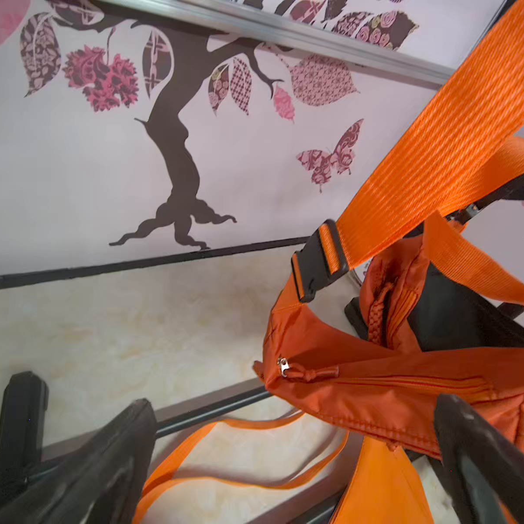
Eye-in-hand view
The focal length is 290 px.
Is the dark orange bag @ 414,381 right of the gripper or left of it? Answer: Right.
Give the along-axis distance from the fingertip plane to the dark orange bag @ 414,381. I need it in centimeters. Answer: 10.4 centimeters.
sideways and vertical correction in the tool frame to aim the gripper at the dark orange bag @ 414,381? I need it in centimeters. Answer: 9.9 centimeters right, 10.6 centimeters down.
